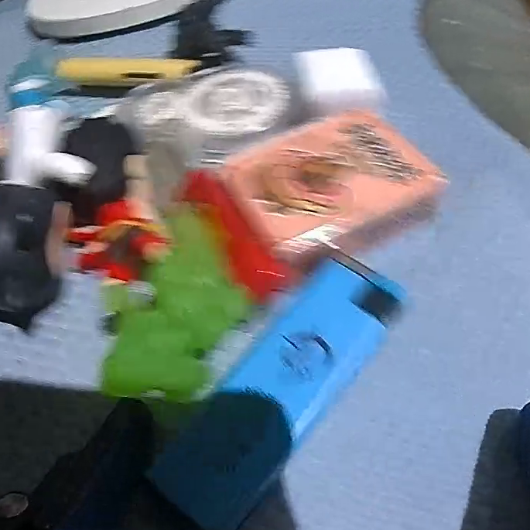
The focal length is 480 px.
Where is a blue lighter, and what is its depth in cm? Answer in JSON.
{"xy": [220, 465], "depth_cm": 9.8}
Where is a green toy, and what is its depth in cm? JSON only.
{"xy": [165, 339], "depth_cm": 11.3}
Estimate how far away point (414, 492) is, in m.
0.10
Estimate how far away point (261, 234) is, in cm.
12.6
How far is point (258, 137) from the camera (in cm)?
16.1
